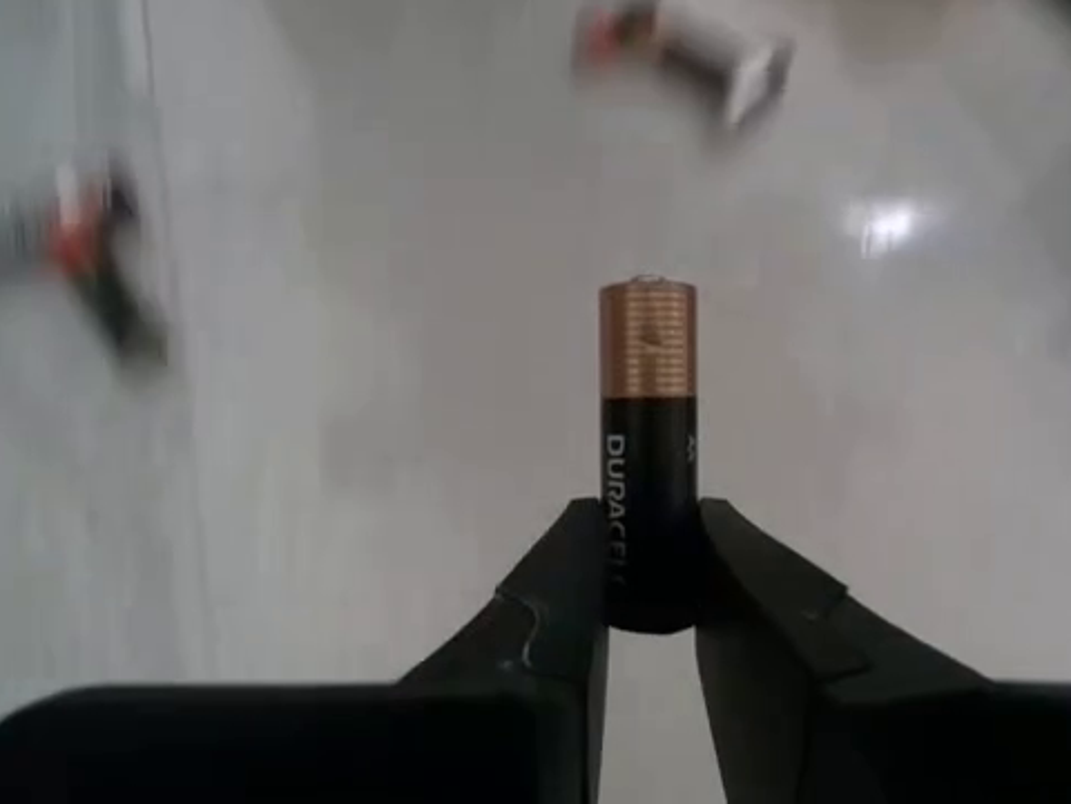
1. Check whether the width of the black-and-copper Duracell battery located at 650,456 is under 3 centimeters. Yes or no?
yes
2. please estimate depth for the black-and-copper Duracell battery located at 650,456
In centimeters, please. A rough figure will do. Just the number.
9
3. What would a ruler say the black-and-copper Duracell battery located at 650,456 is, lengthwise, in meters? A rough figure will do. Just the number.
0.05
